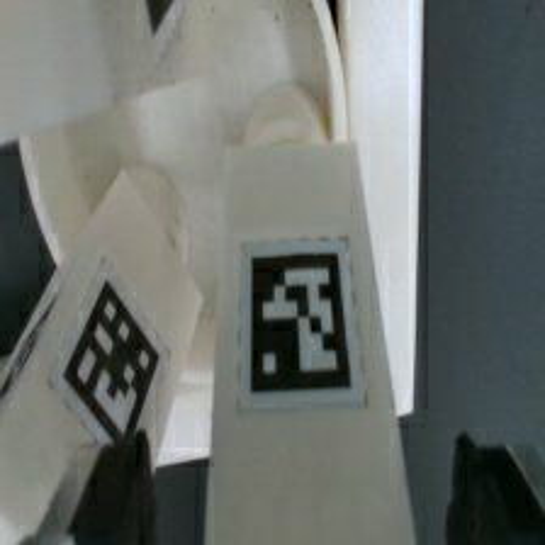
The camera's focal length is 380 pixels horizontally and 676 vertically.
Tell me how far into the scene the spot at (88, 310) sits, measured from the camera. around 10.2 cm
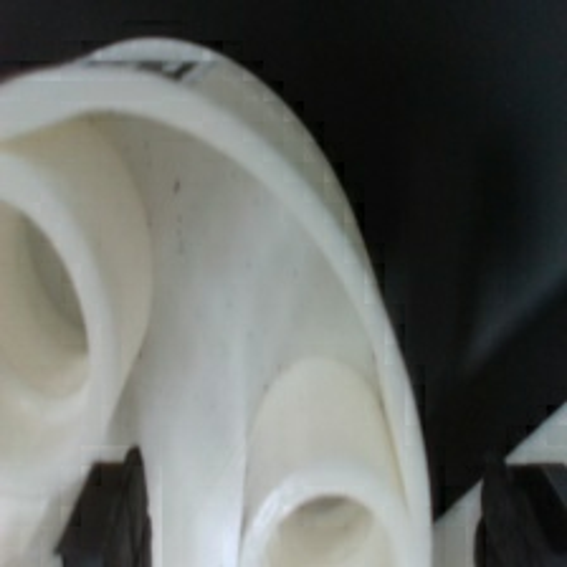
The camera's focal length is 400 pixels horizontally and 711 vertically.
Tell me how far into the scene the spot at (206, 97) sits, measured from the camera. around 5.5 cm
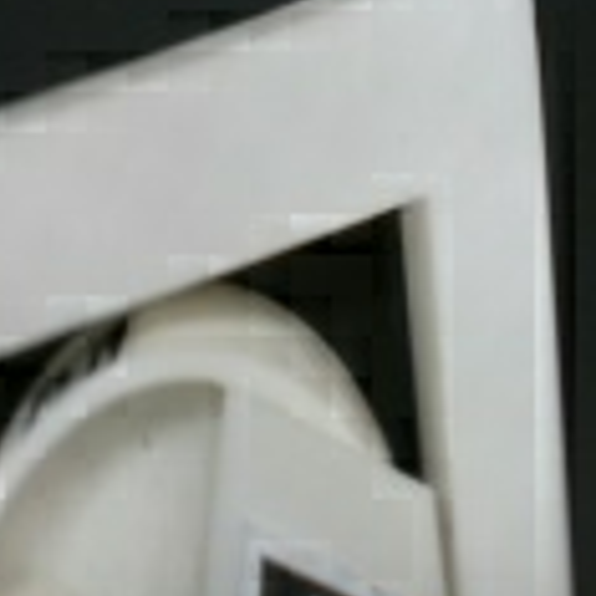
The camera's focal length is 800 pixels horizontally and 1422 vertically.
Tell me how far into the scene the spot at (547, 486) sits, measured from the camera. around 14.4 cm
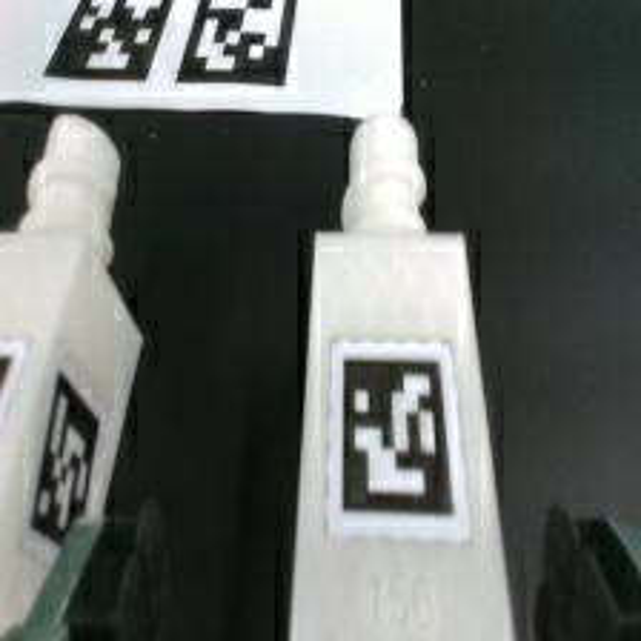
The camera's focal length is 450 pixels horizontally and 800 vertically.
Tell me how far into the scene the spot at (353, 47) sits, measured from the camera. around 20.4 cm
